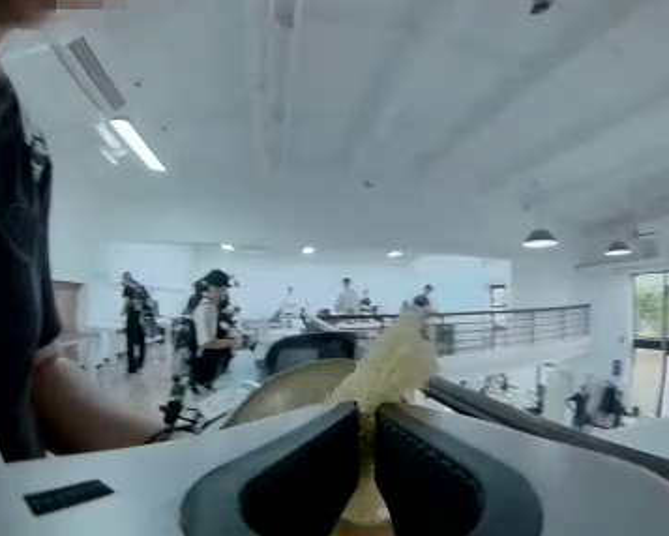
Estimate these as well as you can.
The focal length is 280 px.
sensor-to-pale yellow sponge at x=392, y=358 distance: 11 centimetres.
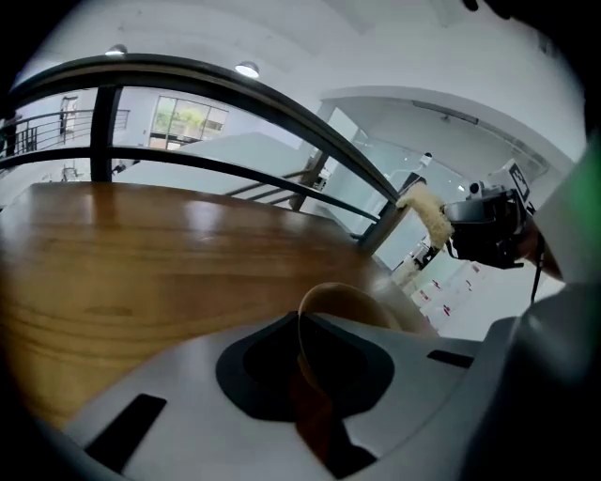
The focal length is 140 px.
sensor-to-pixel x=172, y=193 distance: 23 centimetres.
